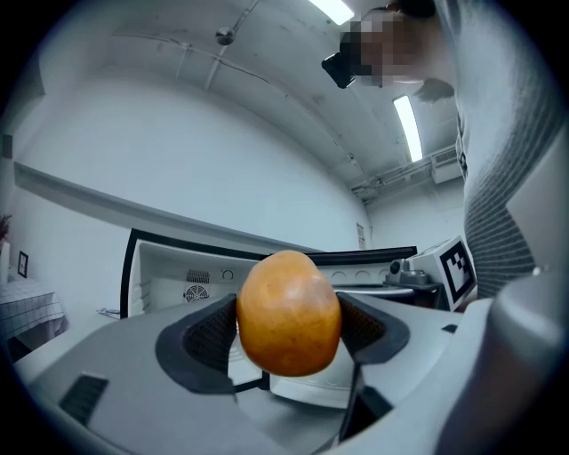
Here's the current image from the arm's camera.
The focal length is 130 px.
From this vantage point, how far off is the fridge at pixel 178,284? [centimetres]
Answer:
41.0 centimetres
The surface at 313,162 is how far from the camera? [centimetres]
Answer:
224.2 centimetres
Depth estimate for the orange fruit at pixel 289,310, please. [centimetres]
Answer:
7.6 centimetres
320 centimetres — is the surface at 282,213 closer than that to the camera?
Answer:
yep
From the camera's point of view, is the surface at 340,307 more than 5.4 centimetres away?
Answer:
yep
